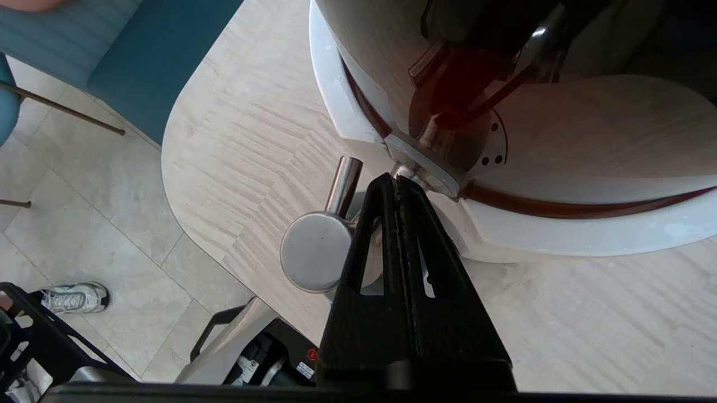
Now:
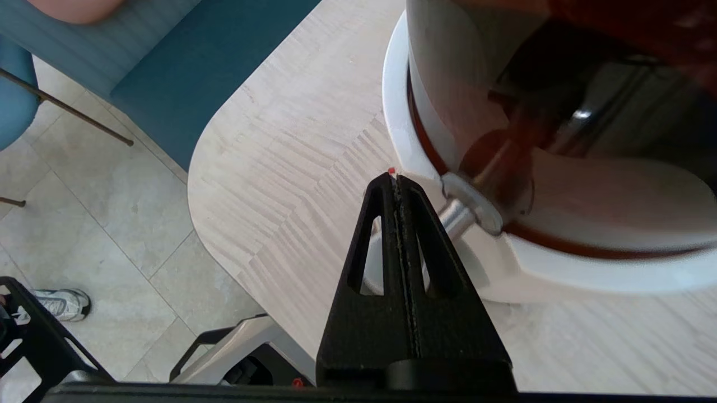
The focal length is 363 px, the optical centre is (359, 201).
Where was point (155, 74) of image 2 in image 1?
[128, 57]
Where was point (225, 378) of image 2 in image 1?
[243, 355]
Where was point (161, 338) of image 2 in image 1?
[180, 321]
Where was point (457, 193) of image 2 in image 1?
[402, 160]
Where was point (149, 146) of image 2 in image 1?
[140, 133]
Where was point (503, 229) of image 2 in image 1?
[460, 195]
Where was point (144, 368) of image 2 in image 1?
[169, 350]
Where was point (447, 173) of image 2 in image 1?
[389, 136]
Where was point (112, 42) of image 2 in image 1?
[78, 28]
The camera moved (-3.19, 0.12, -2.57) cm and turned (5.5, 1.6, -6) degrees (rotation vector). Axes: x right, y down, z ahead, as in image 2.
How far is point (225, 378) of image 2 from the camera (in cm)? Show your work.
Same point in image 1: (243, 355)
Lens distortion: small
Corrected for the turn = (243, 355) rotated by (-5.5, -1.6, 6) degrees = (208, 385)
Parallax in x = 208 - 225 = -17 px
Pixels from centre = 208 - 359 = -151 px
Depth = (focal length · move right - pixels from centre · move ahead) / parallax = (363 · (-3.19) - (-151) · (-2.57)) / (-17) = (-1157.97 - 388.07) / (-17) = -1546.04 / (-17) = 90.9 cm
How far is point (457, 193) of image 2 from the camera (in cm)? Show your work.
Same point in image 1: (402, 160)
Lens distortion: small
Corrected for the turn = (402, 160) rotated by (-5.5, -1.6, 6) degrees = (394, 199)
Parallax in x = 394 - 457 = -63 px
Pixels from centre = 394 - 359 = 35 px
Depth = (focal length · move right - pixels from centre · move ahead) / parallax = (363 · (-3.19) - 35 · (-2.57)) / (-63) = (-1157.97 - (-89.95)) / (-63) = -1068.02 / (-63) = 17.0 cm
